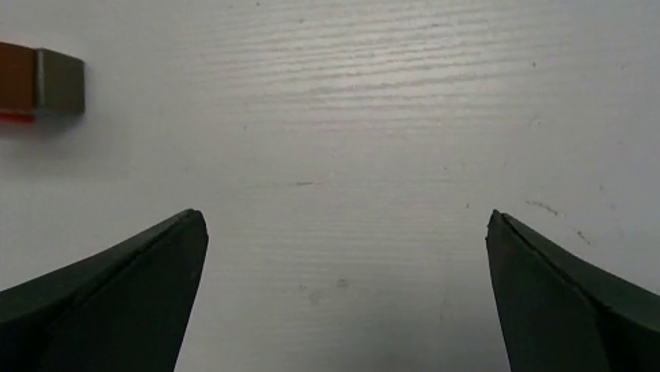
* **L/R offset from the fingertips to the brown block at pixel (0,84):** 0.158 m left.
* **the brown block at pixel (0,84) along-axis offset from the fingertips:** 0.093 m.
